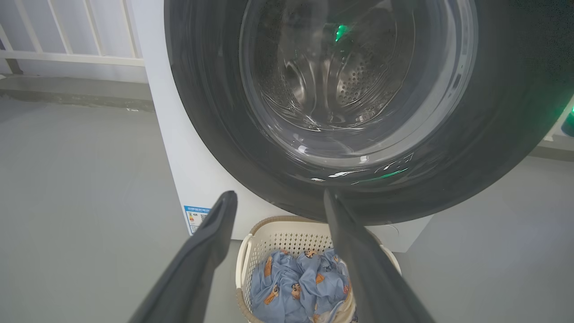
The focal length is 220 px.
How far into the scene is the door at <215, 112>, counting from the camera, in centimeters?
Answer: about 34.6 cm
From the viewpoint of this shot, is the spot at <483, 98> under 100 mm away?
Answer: no
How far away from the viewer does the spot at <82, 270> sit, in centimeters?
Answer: about 47.3 cm
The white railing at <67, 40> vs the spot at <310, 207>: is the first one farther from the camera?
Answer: yes
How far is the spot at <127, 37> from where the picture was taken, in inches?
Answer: about 40.9 in
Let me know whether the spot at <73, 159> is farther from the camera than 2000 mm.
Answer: no
